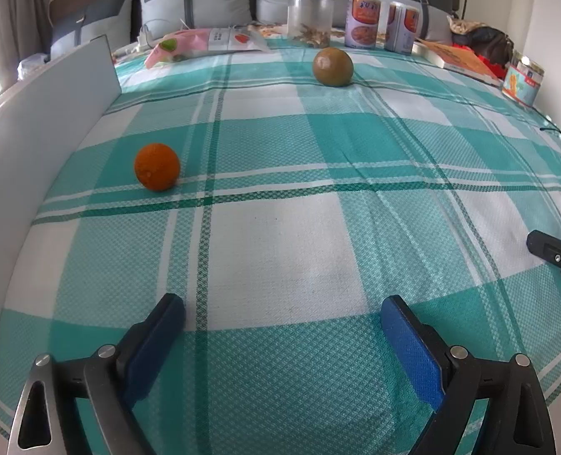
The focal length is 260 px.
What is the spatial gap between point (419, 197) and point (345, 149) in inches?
2.61

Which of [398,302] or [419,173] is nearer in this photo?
[398,302]

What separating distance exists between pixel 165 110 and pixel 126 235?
16.2 centimetres

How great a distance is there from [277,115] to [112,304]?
0.643 feet

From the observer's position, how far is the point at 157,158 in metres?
0.145

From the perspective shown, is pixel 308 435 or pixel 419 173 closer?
pixel 308 435

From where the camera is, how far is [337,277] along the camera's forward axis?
0.123m

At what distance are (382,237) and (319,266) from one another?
41 mm

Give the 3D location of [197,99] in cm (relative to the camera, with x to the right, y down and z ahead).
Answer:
(-9.0, -13.9, 24.4)

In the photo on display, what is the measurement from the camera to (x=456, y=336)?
0.099m

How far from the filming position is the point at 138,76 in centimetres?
33.0

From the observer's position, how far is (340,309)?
0.373 ft

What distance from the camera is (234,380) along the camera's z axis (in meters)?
0.094

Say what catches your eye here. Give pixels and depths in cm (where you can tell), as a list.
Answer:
- larger brown-green round fruit (332, 66): 24.1 cm
- small orange fruit (157, 167): 14.6 cm
- white board (33, 118)

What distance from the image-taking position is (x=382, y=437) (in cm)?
7.5

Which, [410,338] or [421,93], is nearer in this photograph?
[410,338]

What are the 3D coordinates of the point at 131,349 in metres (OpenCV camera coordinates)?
(-0.049, 0.040, 0.067)

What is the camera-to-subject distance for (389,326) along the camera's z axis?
0.098 metres
